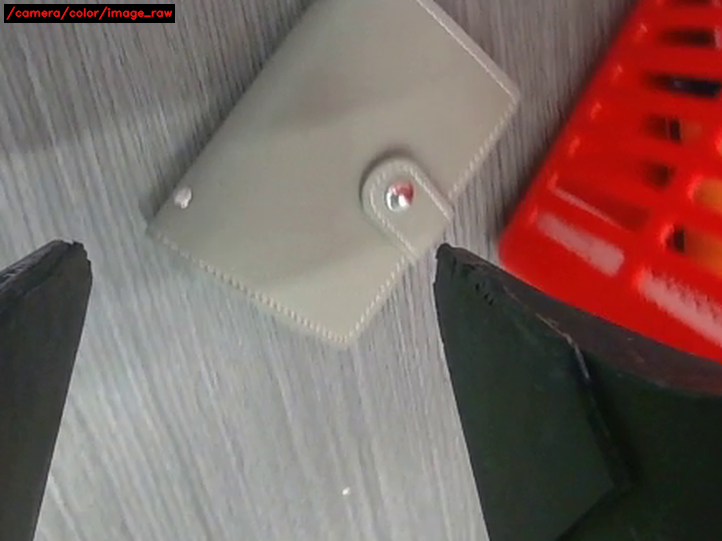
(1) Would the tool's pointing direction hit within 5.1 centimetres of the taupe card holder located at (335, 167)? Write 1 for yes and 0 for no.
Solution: 1
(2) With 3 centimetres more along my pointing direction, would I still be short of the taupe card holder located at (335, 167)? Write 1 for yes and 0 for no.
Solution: 1
